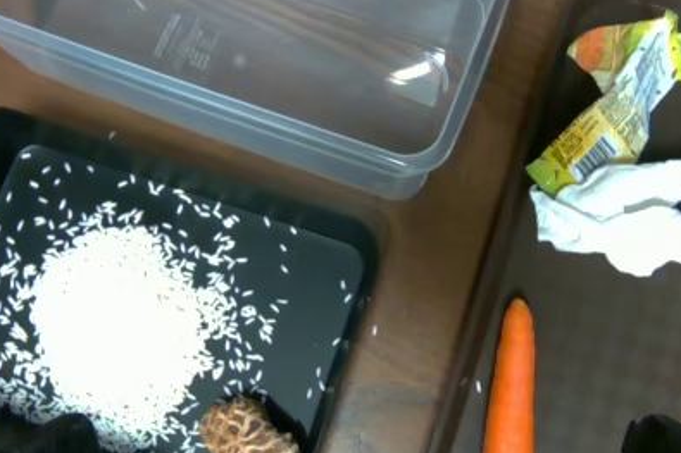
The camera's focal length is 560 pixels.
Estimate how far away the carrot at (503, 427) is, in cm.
31.7
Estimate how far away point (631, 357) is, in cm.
33.7
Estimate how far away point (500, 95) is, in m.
0.375
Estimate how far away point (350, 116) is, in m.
0.371
